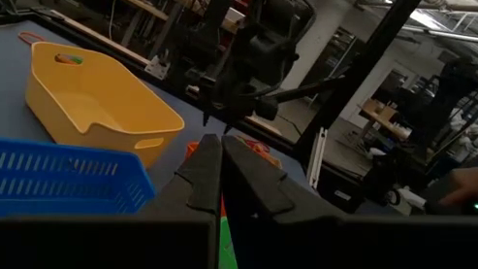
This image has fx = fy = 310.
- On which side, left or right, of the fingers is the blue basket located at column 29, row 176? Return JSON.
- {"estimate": "left"}
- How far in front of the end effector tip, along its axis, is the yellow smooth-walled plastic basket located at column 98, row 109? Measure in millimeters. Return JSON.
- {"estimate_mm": 371}
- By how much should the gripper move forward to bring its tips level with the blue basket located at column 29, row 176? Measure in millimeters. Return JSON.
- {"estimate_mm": 149}
